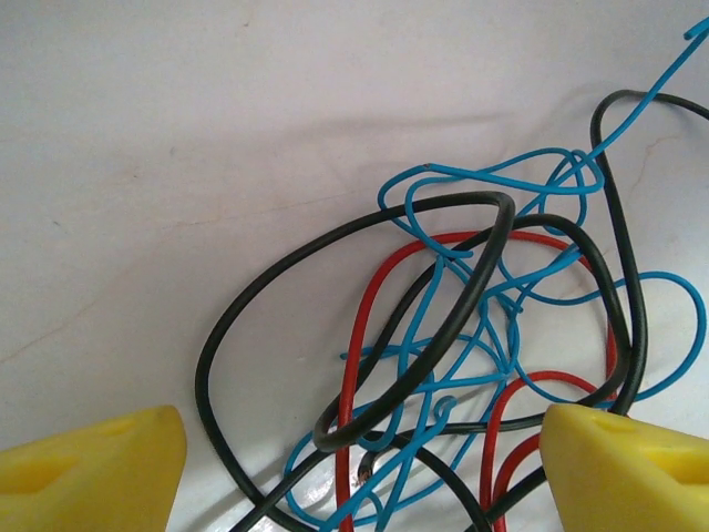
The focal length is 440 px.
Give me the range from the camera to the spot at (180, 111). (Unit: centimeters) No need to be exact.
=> 11 cm
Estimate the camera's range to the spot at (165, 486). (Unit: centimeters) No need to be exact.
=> 9 cm
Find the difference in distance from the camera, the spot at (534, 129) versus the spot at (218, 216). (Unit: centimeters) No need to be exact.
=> 4 cm
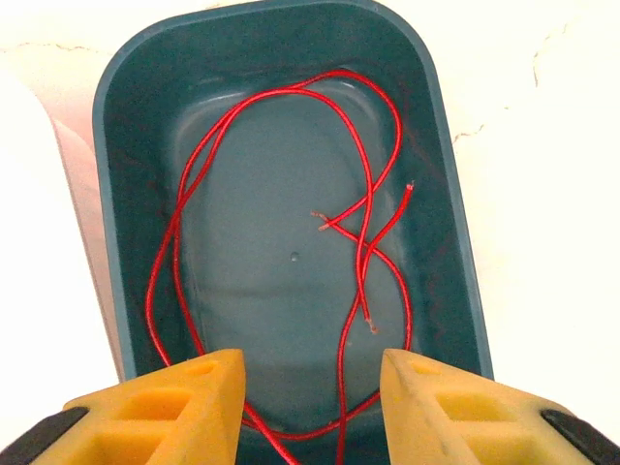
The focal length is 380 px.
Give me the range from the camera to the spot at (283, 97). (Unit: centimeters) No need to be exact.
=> 24 cm
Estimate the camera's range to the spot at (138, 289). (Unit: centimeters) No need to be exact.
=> 18 cm
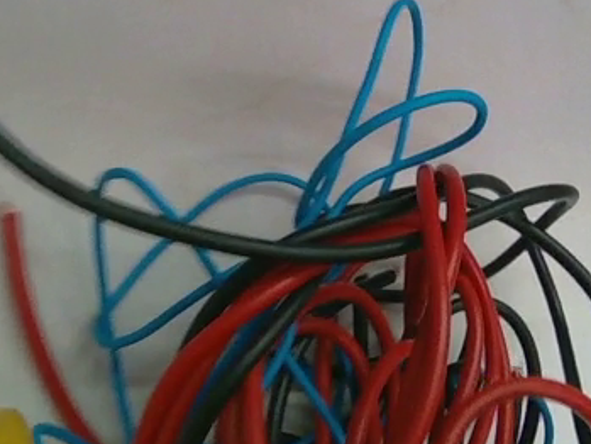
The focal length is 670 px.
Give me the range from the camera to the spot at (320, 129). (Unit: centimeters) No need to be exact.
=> 16 cm
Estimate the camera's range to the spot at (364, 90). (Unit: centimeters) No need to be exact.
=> 16 cm
